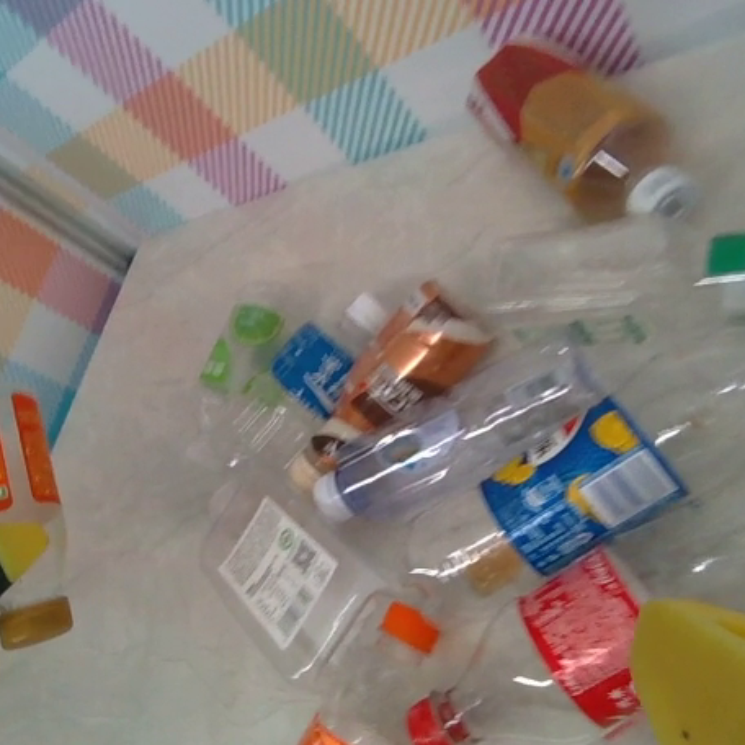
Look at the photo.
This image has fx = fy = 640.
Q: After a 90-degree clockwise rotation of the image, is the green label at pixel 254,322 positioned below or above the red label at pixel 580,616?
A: Above.
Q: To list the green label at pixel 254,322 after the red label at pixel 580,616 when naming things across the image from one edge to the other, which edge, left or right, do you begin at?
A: Right.
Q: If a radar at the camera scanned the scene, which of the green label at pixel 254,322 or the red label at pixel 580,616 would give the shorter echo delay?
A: The red label.
